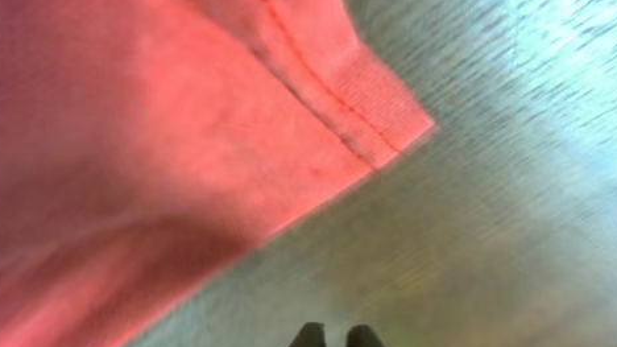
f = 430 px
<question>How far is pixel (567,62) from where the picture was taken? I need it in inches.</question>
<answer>Looks like 3.7 inches.</answer>
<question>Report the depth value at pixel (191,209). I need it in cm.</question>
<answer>Roughly 10.4 centimetres from the viewpoint.</answer>
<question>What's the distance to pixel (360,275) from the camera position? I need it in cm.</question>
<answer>Estimated at 12.6 centimetres.</answer>
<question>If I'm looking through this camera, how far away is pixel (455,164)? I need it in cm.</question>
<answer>The depth is 10.6 centimetres.</answer>
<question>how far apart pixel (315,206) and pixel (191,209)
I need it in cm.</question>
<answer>About 3.0 centimetres, straight-line.</answer>
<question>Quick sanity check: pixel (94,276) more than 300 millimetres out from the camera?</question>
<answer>No</answer>
